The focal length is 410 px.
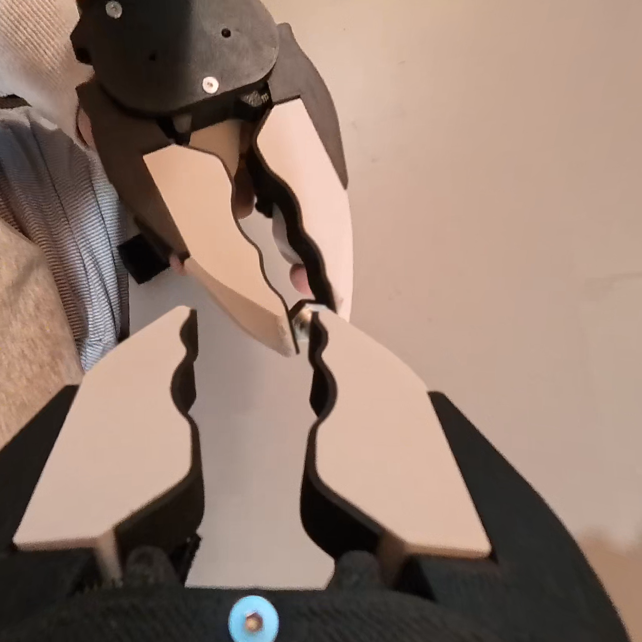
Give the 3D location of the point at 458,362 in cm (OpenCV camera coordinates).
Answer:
(9.2, 3.0, 31.0)

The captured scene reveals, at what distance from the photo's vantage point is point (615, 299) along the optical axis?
35.1cm

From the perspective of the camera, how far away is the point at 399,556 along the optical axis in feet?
0.213

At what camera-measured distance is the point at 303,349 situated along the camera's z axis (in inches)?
10.91

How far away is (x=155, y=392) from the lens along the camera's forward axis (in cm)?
8.7

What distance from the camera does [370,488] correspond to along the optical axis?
0.240 feet

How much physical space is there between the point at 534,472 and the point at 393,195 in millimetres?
219

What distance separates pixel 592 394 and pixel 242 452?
0.843 ft

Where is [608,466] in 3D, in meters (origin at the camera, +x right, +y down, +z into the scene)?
(0.199, 0.105, 0.330)

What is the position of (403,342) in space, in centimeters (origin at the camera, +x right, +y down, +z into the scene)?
(5.3, 1.5, 30.1)

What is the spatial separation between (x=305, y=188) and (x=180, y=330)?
0.086 meters

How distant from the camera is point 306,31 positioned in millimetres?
312

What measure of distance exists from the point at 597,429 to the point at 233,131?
12.65 inches

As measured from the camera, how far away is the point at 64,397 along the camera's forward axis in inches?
3.22

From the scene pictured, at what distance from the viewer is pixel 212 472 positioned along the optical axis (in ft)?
0.829

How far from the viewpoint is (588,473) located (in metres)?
0.325

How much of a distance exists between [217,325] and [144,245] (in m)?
0.083

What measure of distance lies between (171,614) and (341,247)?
0.465ft
